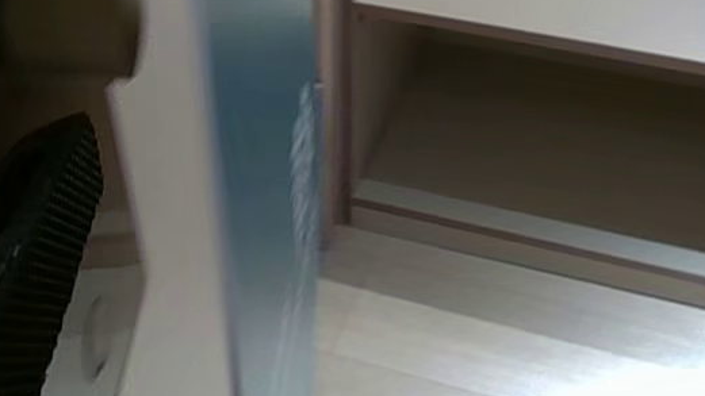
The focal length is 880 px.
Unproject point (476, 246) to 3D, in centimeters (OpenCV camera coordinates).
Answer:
(18.9, 7.5, 136.7)

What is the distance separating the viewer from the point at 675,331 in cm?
126.3

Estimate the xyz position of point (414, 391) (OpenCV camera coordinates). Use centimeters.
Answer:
(8.0, 25.6, 117.7)

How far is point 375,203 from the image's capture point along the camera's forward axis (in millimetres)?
1387

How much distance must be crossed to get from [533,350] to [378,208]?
327 millimetres

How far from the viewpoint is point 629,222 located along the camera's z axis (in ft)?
4.345

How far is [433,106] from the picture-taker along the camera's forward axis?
1.545m

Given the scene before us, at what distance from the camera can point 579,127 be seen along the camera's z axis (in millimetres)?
1479

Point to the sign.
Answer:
[264,123]

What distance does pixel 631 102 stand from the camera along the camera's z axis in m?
1.513

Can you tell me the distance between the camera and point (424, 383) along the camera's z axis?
1.189m

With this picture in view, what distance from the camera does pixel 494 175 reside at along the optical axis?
4.676ft
